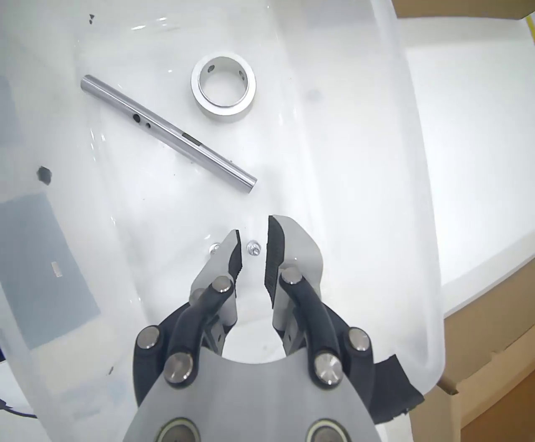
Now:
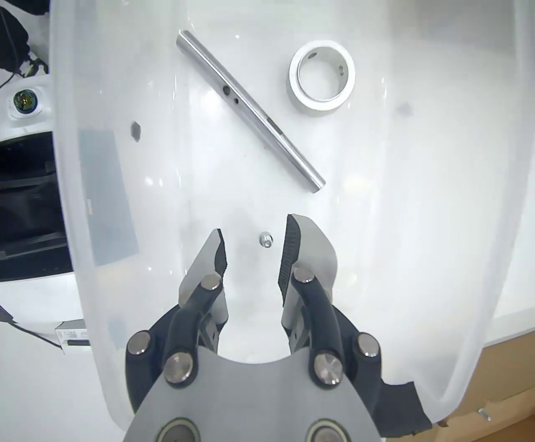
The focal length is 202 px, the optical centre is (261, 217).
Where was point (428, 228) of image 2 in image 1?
[368, 196]
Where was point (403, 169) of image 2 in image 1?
[327, 148]
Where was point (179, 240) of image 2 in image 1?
[130, 272]
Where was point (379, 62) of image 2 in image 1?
[275, 59]
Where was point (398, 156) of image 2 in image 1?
[318, 137]
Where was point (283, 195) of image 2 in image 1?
[221, 202]
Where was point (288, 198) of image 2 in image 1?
[227, 203]
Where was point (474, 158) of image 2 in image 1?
[391, 120]
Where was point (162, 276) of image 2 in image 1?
[121, 312]
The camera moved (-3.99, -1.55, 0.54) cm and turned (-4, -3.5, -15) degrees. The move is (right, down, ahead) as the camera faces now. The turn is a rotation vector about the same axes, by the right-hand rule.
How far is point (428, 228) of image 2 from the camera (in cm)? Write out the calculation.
In image 1: (368, 196)
Lens distortion: too large to triangulate
Depth by eye ≈ 19.4 cm
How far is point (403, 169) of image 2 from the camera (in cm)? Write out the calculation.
In image 1: (327, 148)
Lens distortion: too large to triangulate
Depth by eye ≈ 18.2 cm
